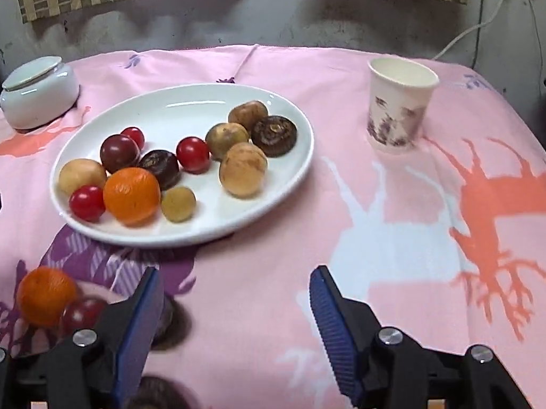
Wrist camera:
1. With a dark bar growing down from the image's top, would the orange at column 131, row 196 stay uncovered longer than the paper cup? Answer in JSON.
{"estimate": "yes"}
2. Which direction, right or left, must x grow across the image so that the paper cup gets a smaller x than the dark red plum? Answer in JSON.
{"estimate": "left"}
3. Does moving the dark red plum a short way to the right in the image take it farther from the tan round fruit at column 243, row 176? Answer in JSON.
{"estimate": "no"}
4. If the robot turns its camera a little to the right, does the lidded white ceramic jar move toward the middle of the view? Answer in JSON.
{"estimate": "no"}
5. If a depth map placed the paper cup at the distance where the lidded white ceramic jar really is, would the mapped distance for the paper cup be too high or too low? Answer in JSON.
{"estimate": "too high"}
